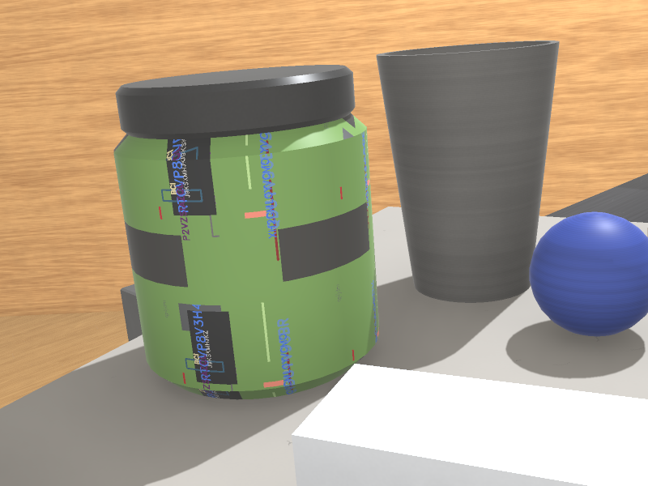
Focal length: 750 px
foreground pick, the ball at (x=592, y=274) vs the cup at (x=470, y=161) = ball
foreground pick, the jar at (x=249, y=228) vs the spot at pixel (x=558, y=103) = jar at (x=249, y=228)
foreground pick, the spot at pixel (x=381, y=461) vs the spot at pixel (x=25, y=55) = spot at pixel (x=381, y=461)
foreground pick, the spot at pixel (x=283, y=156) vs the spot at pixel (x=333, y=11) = spot at pixel (x=283, y=156)
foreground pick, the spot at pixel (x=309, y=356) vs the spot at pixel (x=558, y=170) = spot at pixel (x=309, y=356)
